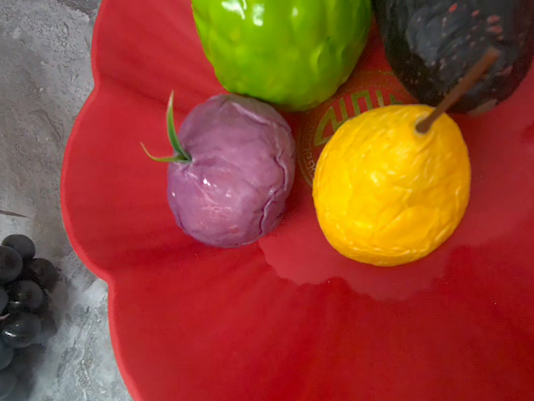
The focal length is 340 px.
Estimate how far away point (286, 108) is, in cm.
14.5
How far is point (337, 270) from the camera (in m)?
0.150
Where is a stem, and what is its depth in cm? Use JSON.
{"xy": [491, 56], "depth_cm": 9.3}
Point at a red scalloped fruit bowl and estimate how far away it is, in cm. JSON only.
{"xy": [521, 359], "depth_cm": 9.9}
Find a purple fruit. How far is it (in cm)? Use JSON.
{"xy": [233, 162], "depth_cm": 12.1}
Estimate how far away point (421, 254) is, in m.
0.112
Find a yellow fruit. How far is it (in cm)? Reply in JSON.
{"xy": [393, 176], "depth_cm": 9.3}
